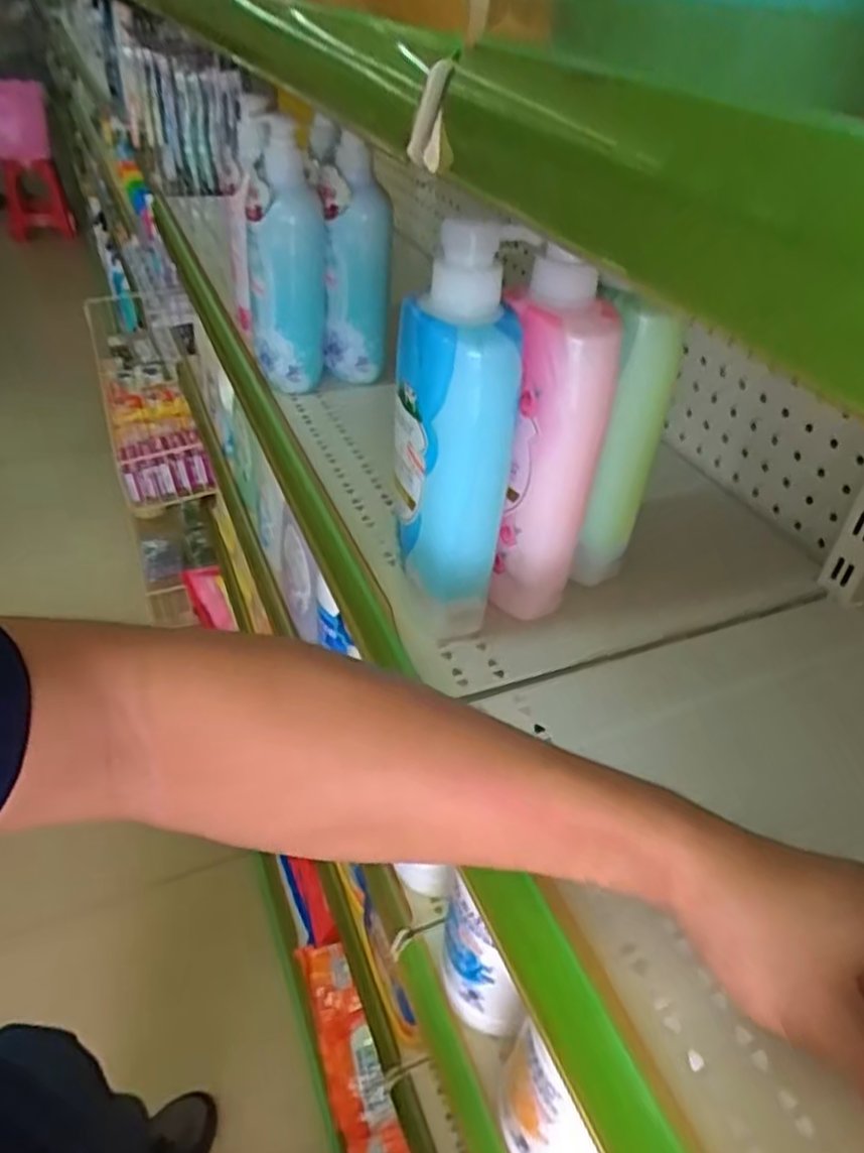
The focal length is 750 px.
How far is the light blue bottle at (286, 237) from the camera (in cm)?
72.0
